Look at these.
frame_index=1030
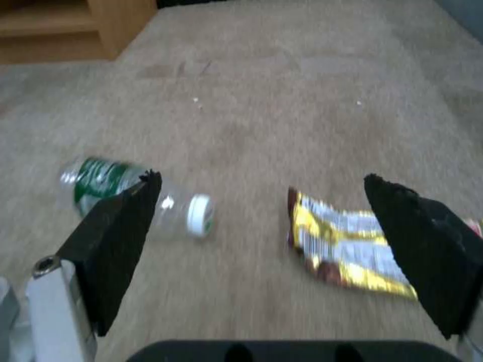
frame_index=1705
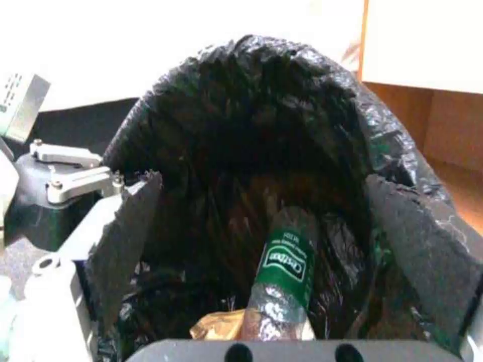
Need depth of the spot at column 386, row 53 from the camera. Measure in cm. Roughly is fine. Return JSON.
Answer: {"estimate_cm": 53}
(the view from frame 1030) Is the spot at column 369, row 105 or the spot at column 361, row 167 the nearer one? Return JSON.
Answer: {"estimate": "spot at column 361, row 167"}
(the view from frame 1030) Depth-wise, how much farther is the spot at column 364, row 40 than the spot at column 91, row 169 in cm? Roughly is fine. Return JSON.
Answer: {"estimate_cm": 28}
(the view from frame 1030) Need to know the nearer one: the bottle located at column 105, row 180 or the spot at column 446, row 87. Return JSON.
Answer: {"estimate": "bottle located at column 105, row 180"}
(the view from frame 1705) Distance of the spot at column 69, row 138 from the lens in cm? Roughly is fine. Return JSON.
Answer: {"estimate_cm": 44}
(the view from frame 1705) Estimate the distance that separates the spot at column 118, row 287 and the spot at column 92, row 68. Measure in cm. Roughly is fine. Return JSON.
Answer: {"estimate_cm": 40}
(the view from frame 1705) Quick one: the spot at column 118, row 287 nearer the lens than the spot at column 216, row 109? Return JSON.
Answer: {"estimate": true}
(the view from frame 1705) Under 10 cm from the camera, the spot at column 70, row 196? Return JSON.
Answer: {"estimate": false}
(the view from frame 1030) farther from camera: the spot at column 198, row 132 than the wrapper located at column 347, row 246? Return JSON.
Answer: {"estimate": true}
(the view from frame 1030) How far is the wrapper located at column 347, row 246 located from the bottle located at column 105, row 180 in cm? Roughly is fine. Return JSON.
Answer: {"estimate_cm": 27}
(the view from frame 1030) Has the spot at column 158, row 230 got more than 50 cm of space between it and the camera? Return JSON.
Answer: {"estimate": false}
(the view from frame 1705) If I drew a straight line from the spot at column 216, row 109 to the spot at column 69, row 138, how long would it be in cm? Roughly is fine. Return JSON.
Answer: {"estimate_cm": 37}
